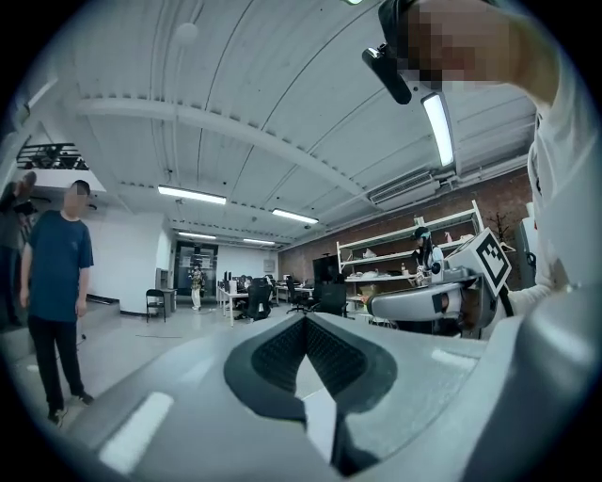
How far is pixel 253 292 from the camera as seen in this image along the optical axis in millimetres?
2601

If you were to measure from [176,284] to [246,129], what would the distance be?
634.4 cm

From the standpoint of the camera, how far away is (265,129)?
1.508 meters

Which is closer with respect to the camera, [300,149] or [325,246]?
[300,149]

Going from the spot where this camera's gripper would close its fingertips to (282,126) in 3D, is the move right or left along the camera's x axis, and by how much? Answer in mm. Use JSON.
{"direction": "left", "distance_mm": 270}

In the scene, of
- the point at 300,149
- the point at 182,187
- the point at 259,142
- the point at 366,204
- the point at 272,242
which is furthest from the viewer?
the point at 272,242

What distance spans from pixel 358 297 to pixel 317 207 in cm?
244.2

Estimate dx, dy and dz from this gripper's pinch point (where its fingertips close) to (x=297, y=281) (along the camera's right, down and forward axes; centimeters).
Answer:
(-24.2, 148.4, 551.1)

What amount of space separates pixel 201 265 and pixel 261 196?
442.0cm

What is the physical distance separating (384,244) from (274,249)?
14.528 feet

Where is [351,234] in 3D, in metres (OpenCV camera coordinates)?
(1.398, -0.236, 4.038)

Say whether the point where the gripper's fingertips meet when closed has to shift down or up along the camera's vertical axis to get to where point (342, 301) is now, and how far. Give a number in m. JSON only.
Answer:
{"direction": "down", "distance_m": 0.982}

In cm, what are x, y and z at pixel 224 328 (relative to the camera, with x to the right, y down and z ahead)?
(-179.1, 192.9, 270.0)

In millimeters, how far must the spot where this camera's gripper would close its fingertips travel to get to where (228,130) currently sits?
1974

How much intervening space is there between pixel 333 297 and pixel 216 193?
10.659 ft

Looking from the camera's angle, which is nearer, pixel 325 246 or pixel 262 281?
pixel 262 281

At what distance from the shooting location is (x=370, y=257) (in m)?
3.109

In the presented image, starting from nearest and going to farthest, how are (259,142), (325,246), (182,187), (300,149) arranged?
(259,142), (300,149), (182,187), (325,246)

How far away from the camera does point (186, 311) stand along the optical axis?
3.505m

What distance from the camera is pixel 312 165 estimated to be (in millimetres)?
1984

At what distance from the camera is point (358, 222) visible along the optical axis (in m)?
3.878

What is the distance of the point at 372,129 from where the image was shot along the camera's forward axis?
1480mm

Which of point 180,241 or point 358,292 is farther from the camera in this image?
point 180,241

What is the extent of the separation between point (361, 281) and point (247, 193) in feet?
11.693

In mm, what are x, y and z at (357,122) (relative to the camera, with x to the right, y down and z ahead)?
(683, -1513, 1413)

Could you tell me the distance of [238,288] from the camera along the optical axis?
320.7 cm

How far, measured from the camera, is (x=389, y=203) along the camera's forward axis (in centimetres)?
281.8
